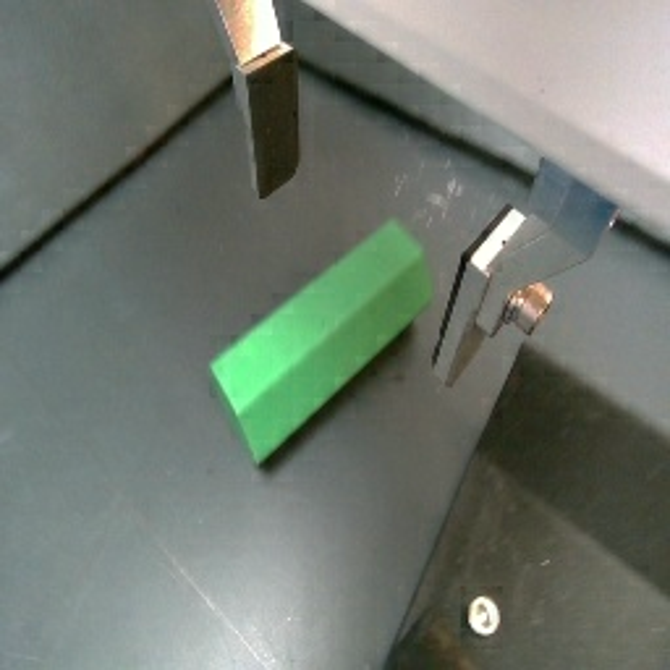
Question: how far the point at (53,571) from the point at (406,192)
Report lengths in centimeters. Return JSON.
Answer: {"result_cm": 23}

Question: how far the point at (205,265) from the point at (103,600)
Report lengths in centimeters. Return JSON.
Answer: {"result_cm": 13}

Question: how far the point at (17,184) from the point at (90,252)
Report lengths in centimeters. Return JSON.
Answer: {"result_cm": 5}

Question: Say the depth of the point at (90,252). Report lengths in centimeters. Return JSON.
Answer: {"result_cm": 24}

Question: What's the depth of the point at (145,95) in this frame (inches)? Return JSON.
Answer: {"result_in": 11}

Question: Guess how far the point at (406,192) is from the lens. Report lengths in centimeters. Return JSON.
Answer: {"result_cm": 26}

